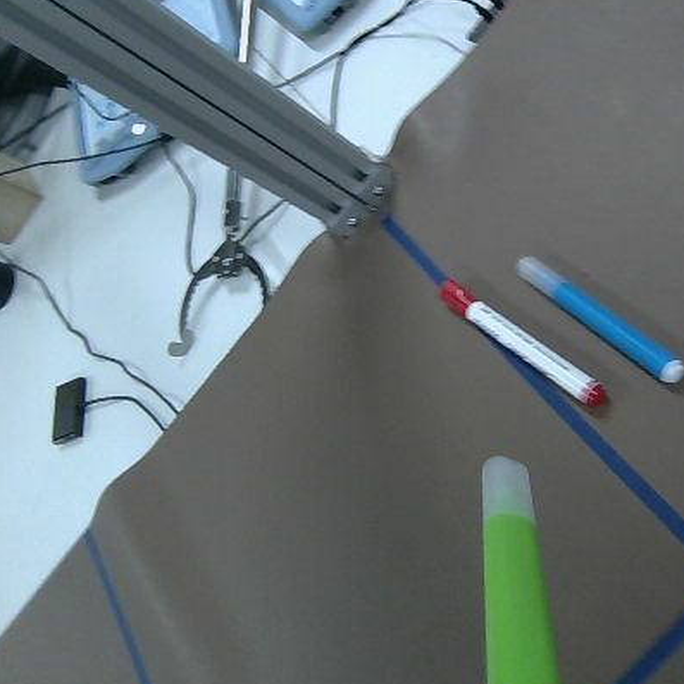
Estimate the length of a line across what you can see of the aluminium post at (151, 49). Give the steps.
Actual span ≈ 6.1 cm
Edges: (120, 103), (172, 14)
Span in the image = √((172 − 120)² + (103 − 14)²) = 103 px
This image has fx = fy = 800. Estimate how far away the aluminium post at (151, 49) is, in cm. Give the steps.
Depth = focal length × actual span / span in the image = 800 × 6.1 / 103 = 47.4 cm
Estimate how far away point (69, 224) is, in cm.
108.0
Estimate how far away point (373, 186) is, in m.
0.618
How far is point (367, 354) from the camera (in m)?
0.599
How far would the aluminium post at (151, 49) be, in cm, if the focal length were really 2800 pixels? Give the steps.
Depth = focal length × actual span / span in the image = 2800 × 6.1 / 103 = 165.8 cm
